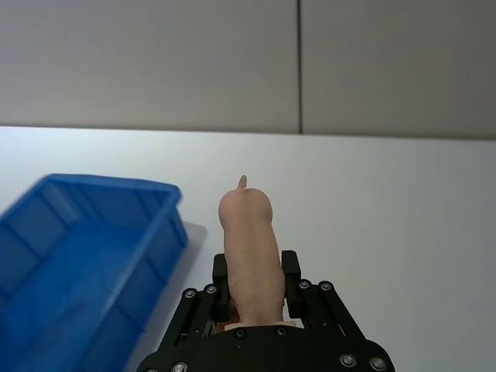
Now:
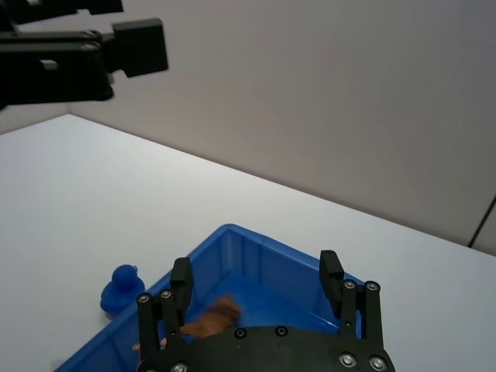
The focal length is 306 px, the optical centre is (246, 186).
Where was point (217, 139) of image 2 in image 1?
[56, 103]
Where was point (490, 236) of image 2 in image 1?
[309, 117]
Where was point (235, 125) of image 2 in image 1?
[64, 82]
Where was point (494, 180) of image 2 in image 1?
[290, 65]
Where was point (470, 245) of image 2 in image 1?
[300, 131]
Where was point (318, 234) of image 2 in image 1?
[166, 162]
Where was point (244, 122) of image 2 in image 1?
[71, 76]
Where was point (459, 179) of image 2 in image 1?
[266, 73]
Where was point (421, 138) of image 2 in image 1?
[223, 43]
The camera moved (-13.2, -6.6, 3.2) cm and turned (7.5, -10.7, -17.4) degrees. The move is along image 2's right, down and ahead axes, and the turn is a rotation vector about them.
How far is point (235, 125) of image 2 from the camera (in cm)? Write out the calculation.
Match in image 1: (64, 82)
Lens distortion: small
Corrected for the turn = (64, 82) rotated by (-7.5, 10.7, 17.4) degrees = (167, 95)
Disparity in x = 167 − 235 = -68 px
Pixels from centre = 167 − 246 = -79 px
Depth = (focal length × move right − pixels from centre × move ahead) ÷ disparity = (306 × (-13.2) − (-79) × 3.2) ÷ (-68) = (-4039.2 − (-252.8)) ÷ (-68) = -3786.4 ÷ (-68) = 55.7 cm
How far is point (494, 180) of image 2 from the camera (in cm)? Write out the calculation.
Match in image 1: (290, 65)
Lens distortion: small
Corrected for the turn = (290, 65) rotated by (-7.5, 10.7, 17.4) degrees = (376, 131)
Disparity in x = 376 − 494 = -118 px
Pixels from centre = 376 − 246 = 130 px
Depth = (focal length × move right − pixels from centre × move ahead) ÷ disparity = (306 × (-13.2) − 130 × 3.2) ÷ (-118) = (-4039.2 − 416) ÷ (-118) = -4455.2 ÷ (-118) = 37.8 cm
